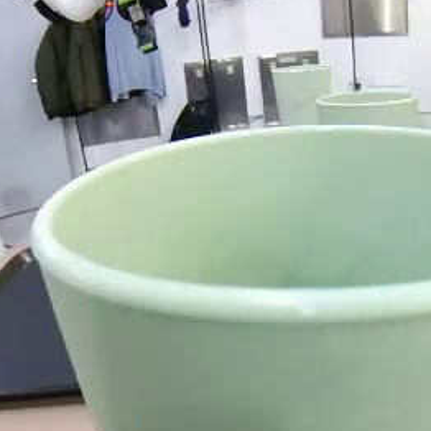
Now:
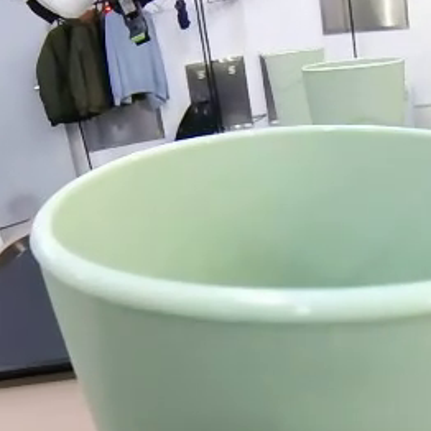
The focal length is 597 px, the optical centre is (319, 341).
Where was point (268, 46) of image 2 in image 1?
[268, 48]
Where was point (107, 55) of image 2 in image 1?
[106, 50]
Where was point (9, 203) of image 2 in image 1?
[3, 195]
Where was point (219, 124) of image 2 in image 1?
[215, 123]
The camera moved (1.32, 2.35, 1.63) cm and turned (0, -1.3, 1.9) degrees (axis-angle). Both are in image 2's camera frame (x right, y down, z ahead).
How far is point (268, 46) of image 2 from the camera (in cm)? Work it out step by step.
Match in image 1: (268, 48)
Lens distortion: too large to triangulate
Estimated depth ≈ 386.1 cm
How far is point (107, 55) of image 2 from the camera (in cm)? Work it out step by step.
Match in image 1: (106, 50)
Lens distortion: too large to triangulate
Estimated depth ≈ 352.8 cm
